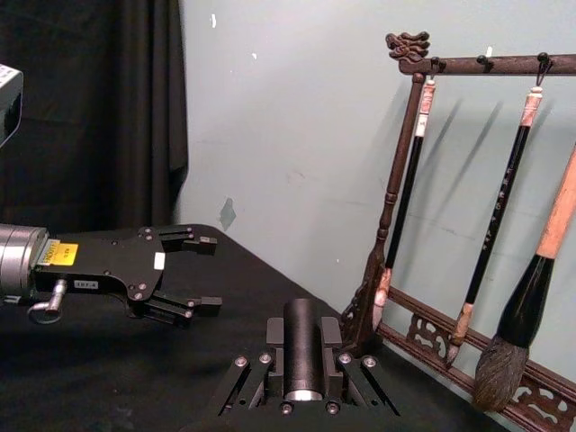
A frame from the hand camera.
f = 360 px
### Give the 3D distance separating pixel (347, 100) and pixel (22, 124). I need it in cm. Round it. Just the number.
70

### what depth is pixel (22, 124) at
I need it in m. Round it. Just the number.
0.75

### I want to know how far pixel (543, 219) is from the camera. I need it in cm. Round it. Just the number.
32

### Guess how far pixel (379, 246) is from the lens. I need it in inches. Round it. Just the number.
15

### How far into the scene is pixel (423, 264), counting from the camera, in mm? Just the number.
413

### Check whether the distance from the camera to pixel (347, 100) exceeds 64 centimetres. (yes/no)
No

